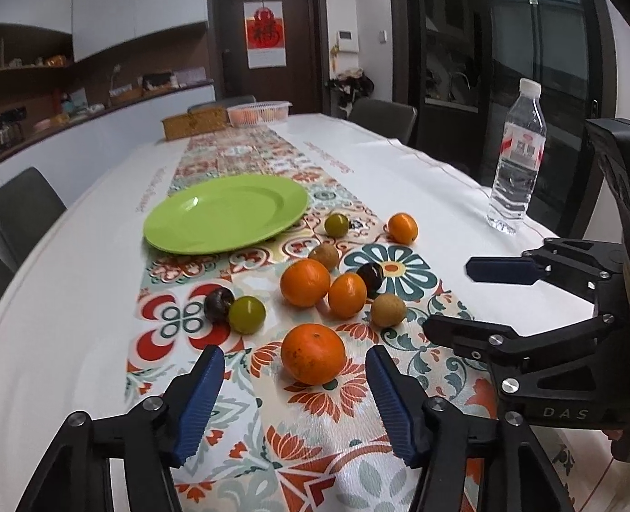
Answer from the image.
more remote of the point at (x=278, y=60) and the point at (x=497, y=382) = the point at (x=278, y=60)
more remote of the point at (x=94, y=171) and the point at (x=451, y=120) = the point at (x=451, y=120)
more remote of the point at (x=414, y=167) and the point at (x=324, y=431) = the point at (x=414, y=167)
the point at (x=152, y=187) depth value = 49.5 cm
